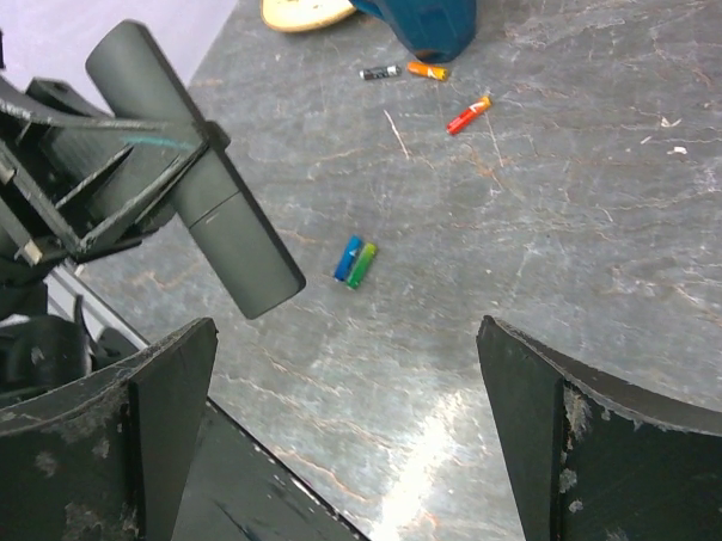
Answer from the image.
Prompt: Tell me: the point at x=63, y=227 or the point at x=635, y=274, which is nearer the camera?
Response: The point at x=63, y=227.

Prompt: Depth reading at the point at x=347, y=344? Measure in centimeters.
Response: 40.0 cm.

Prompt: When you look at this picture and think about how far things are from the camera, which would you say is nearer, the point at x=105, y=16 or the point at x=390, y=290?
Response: The point at x=390, y=290.

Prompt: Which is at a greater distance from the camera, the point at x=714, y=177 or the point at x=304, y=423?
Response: The point at x=304, y=423.

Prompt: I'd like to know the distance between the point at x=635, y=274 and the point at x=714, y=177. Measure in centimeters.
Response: 8.3 cm.

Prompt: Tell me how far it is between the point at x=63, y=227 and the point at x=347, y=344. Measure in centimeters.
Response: 23.8 cm.

